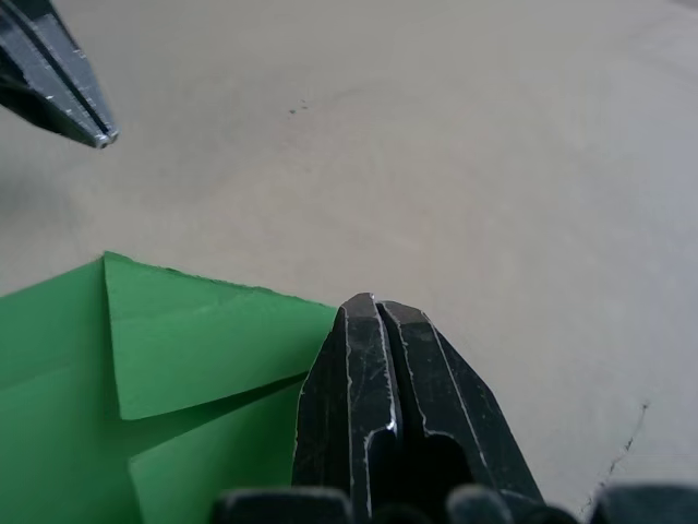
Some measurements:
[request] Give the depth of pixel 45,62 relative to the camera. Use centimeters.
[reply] 11.4
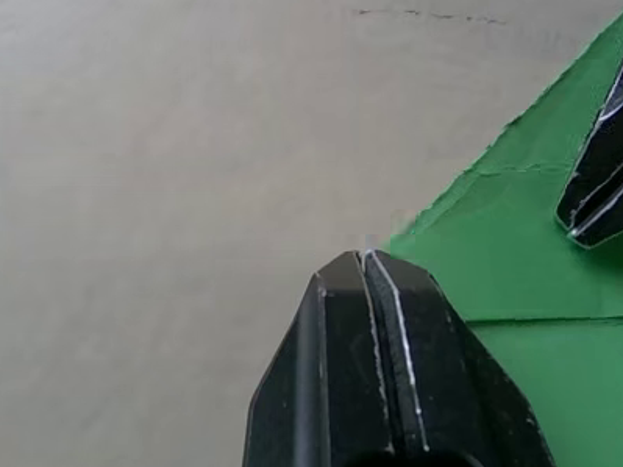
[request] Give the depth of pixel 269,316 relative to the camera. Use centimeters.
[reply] 10.0
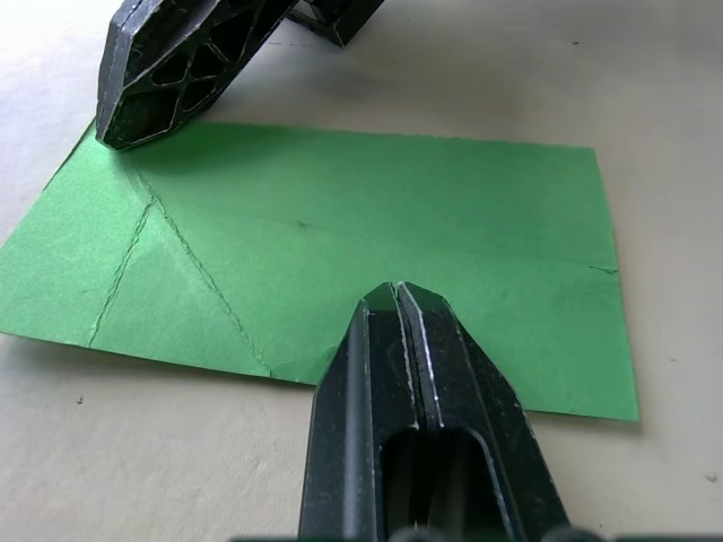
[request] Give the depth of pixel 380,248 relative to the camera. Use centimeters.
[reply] 10.8
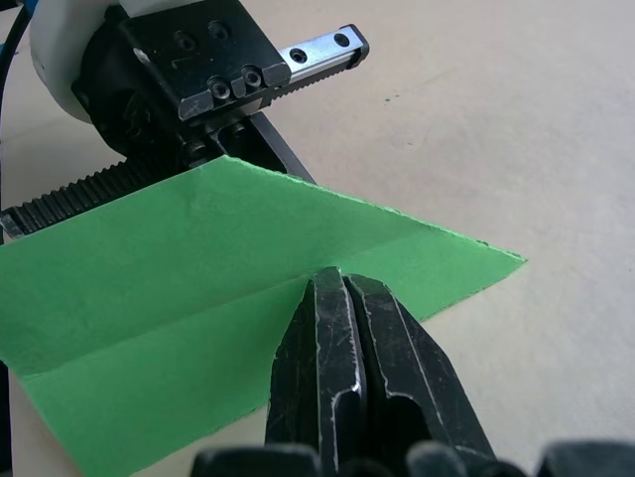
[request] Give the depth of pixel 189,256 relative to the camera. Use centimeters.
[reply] 8.8
